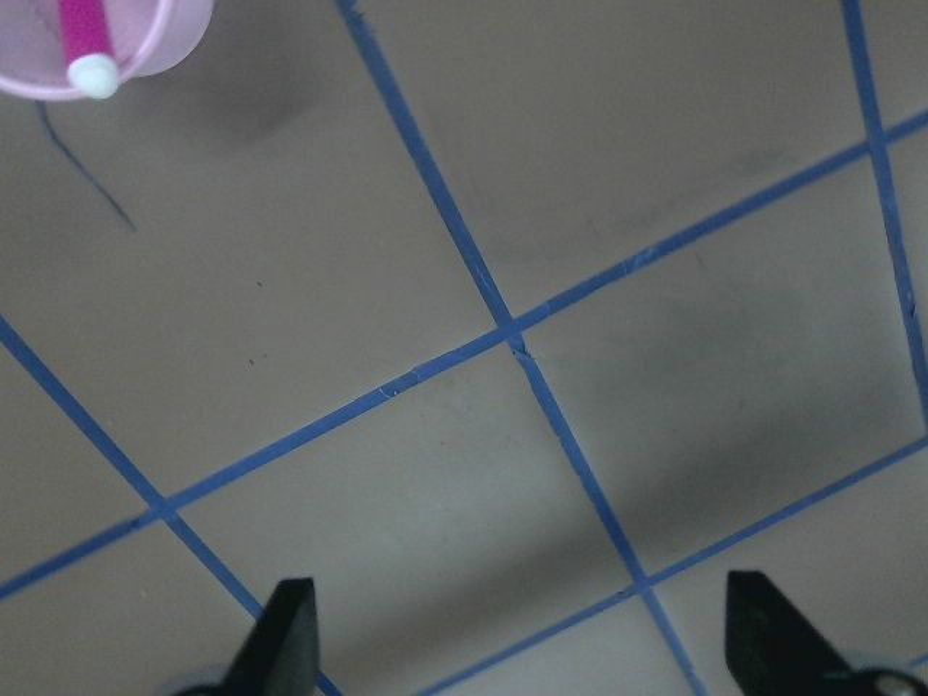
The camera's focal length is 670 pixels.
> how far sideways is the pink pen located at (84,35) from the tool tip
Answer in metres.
left 0.142 m
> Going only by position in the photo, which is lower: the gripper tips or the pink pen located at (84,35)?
the gripper tips
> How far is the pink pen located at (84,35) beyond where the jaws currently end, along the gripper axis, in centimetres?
8.5 cm
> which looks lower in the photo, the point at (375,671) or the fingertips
the point at (375,671)
